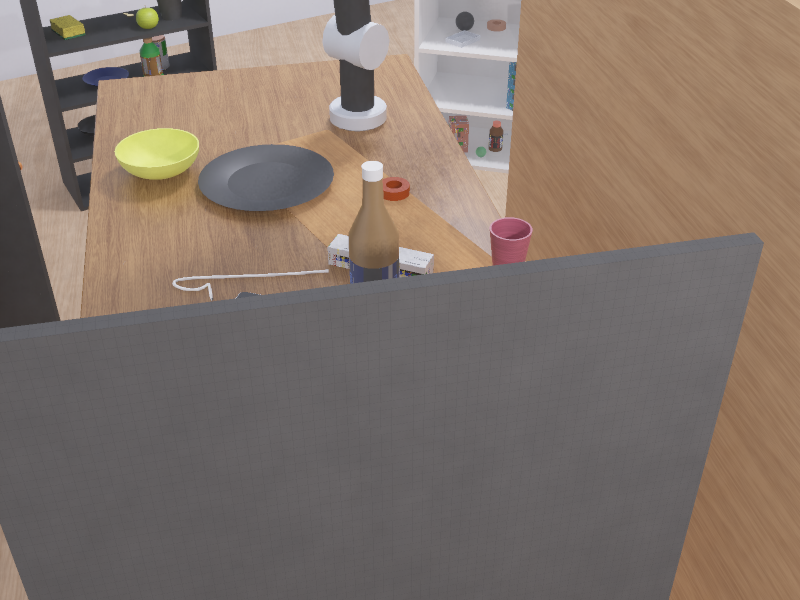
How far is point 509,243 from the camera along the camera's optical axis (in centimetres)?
160.5

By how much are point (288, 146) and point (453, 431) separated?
44.59 inches

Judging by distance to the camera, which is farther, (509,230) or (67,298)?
(67,298)

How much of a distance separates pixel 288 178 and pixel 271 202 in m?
0.105

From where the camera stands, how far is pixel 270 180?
6.341 ft

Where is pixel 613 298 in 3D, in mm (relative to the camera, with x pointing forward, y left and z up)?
(971, -215, 2)

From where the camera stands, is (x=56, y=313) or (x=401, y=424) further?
(x=56, y=313)

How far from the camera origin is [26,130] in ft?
12.442

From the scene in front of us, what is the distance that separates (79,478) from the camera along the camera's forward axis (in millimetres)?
959

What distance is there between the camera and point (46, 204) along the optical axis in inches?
131.54

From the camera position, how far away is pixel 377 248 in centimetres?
141.0

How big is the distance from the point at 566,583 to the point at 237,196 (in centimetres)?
100.5

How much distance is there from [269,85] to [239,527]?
4.848 feet

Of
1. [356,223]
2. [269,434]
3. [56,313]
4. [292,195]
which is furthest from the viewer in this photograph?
[56,313]

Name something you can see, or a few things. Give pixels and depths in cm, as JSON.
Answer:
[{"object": "plate", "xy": [266, 177], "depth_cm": 194.3}, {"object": "cup", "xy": [509, 240], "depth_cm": 160.0}]

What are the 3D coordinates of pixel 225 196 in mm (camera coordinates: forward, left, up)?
(1870, 338, 200)

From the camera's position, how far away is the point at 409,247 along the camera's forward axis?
1745 mm

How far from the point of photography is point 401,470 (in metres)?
1.052
